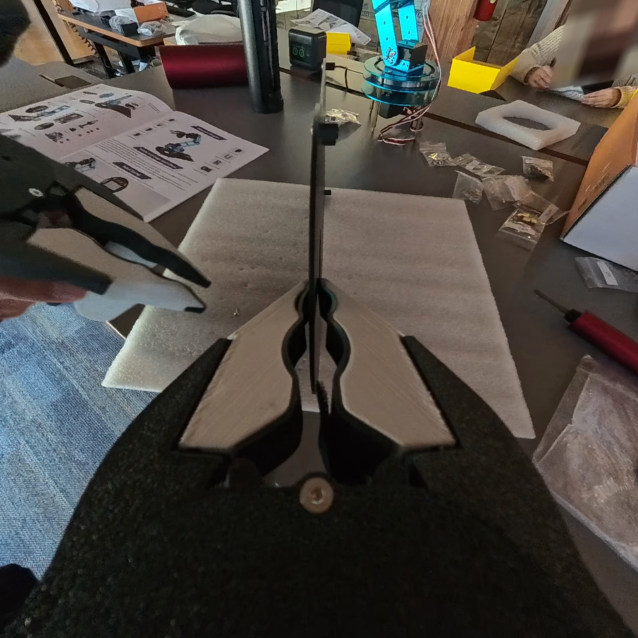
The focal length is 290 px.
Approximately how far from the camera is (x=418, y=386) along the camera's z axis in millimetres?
78

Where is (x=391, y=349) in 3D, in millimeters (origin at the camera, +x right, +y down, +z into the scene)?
(23, 10, 90)

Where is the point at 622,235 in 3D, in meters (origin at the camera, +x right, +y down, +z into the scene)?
(0.302, -0.083, 0.282)

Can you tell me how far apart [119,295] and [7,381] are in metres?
1.732

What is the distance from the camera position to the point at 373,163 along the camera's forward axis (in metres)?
0.403

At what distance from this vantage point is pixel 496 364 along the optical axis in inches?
9.06

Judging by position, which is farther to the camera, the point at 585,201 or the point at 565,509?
the point at 585,201

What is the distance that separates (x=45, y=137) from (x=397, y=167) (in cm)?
49.5

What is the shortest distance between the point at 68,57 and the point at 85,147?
4.997 meters

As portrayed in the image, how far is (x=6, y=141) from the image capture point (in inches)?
6.53

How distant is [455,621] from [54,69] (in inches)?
97.00

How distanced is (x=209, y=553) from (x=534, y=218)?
431 mm

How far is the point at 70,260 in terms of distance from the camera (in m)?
0.159

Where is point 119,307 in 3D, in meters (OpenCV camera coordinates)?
(-0.138, -0.009, 0.200)

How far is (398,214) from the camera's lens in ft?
1.100

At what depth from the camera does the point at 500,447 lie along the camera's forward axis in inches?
2.50

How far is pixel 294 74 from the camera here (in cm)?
60.4

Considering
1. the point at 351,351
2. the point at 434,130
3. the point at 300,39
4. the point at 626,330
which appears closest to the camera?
the point at 351,351

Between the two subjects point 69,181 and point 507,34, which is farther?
point 507,34

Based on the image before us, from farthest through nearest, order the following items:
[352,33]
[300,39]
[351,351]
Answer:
1. [352,33]
2. [300,39]
3. [351,351]

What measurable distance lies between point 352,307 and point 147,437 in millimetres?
75

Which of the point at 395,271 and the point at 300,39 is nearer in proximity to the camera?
the point at 395,271

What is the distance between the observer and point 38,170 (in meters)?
0.171
